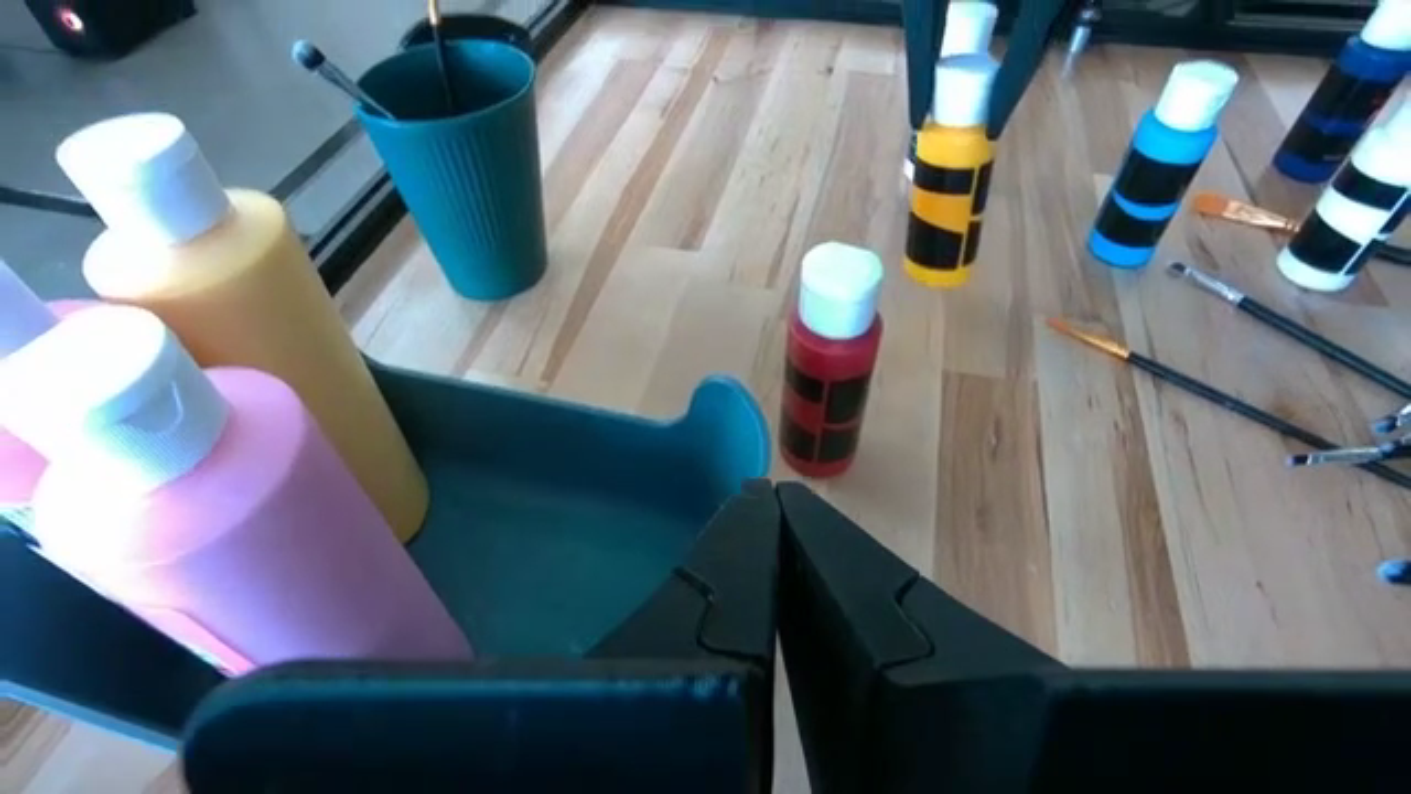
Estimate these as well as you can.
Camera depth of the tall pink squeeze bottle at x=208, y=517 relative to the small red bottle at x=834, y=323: closer.
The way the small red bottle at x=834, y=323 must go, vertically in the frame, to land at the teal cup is up.
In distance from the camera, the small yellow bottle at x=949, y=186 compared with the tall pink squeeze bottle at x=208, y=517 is farther.
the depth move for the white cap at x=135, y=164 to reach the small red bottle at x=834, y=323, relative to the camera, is farther
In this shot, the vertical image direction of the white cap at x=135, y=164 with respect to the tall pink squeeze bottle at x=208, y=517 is up.
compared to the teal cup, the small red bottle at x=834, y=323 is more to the right in this shot.
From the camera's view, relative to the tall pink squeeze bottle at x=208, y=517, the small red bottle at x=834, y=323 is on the right.
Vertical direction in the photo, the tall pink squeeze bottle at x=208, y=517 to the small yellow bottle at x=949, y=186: up.
